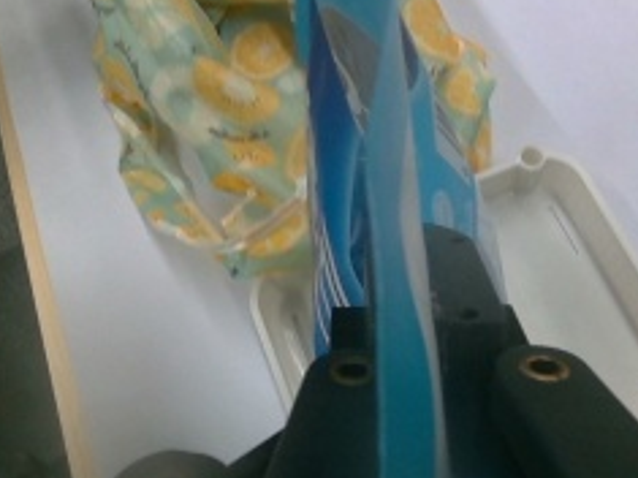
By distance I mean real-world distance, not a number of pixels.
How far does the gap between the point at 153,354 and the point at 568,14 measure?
0.371 meters

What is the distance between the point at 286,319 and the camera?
37.0cm

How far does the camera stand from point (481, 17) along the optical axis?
1.394ft

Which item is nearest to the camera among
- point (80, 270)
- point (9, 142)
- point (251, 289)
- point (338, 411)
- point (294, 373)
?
point (338, 411)

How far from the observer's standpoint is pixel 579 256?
1.145 ft

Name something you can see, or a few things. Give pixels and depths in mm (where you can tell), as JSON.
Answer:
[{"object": "thin blue snack pouch", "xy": [386, 186]}, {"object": "white tray", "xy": [606, 281], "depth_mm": 340}]

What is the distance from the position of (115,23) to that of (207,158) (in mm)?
95

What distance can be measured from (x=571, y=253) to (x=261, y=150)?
19.6 centimetres

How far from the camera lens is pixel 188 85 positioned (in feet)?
1.071

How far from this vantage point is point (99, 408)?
0.380m

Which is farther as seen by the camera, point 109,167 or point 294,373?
point 109,167

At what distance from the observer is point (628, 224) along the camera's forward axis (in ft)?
1.159

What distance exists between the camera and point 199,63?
0.324 m

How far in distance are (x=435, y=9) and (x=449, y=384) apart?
1.018ft

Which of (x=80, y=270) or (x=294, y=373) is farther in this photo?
(x=80, y=270)

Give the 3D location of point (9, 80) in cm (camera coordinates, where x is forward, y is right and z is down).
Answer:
(48.7, -24.5, -12.6)

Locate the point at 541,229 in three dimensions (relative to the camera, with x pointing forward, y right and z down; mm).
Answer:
(359, 139, -6)

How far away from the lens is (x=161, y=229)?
0.402 m
